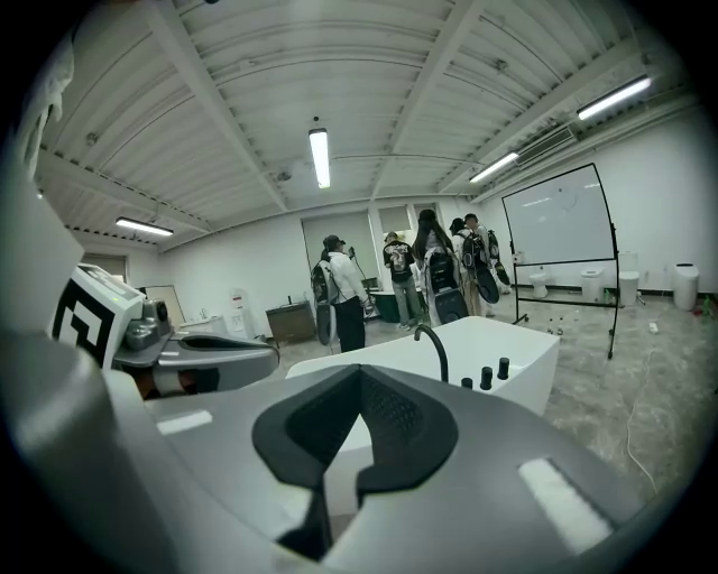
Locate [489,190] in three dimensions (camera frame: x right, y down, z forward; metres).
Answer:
(2.927, -2.173, 3.068)

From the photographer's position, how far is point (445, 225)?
145.14 inches

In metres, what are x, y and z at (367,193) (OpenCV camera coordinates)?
(0.112, -1.902, 3.297)

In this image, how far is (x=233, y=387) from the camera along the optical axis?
101mm

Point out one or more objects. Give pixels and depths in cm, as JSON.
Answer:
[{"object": "spout", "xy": [435, 341], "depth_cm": 47.0}, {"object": "knobs", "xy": [485, 379], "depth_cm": 48.5}]

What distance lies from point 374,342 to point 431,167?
10.713 ft

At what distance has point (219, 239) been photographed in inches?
119.26

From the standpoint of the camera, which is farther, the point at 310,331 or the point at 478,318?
the point at 310,331

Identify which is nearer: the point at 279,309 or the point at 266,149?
the point at 266,149

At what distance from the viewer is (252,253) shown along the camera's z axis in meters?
3.150

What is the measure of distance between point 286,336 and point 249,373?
314.2 cm

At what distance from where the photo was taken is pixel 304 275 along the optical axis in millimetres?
3311

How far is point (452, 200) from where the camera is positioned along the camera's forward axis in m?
3.721

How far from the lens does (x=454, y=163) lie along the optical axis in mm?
2538

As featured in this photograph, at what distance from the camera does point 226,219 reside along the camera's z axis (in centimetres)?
293.9

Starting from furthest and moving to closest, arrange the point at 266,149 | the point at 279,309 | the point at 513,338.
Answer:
the point at 279,309 → the point at 266,149 → the point at 513,338

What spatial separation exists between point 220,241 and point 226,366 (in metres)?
4.312

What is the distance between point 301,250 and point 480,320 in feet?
10.496
